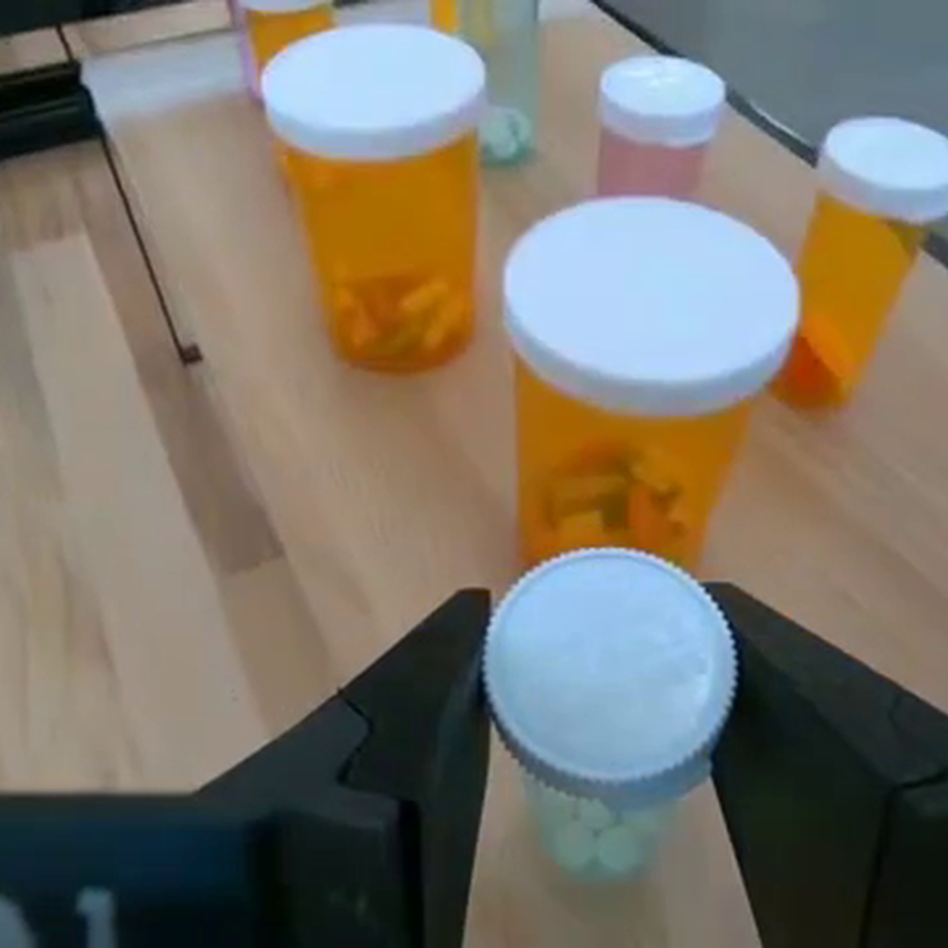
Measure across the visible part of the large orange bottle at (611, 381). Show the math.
Physical size ~ 4.0 cm
Edge pixels: (514, 381), (770, 381)
Size in the image = 770 - 514 = 256 px
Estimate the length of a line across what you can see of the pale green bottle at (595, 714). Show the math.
Physical size ~ 2.5 cm
Edge pixels: (508, 751), (735, 657)
Size in the image = sqrt((735 - 508)**2 + (751 - 657)**2) = 246 px
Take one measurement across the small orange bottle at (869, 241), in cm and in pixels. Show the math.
Physical size ~ 6.4 cm
Edge pixels: (821, 410), (904, 119)
Size in the image = sqrt((904 - 821)**2 + (410 - 119)**2) = 303 px
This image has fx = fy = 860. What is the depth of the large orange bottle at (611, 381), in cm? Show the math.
Distance = focal length * physical size / size in the image = 860 * 4.0 / 256 = 13.4 cm
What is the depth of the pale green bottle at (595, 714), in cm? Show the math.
Distance = focal length * physical size / size in the image = 860 * 2.5 / 246 = 8.7 cm
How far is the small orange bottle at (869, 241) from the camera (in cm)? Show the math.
Distance = focal length * physical size / size in the image = 860 * 6.4 / 303 = 18.2 cm
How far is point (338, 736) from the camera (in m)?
0.066
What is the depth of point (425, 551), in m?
0.175
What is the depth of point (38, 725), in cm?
30.4
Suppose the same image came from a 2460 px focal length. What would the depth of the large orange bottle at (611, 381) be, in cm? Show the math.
Distance = focal length * physical size / size in the image = 2460 * 4.0 / 256 = 38.4 cm
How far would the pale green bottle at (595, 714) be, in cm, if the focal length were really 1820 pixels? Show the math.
Distance = focal length * physical size / size in the image = 1820 * 2.5 / 246 = 18.5 cm
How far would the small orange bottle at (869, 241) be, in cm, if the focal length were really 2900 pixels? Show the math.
Distance = focal length * physical size / size in the image = 2900 * 6.4 / 303 = 61.3 cm
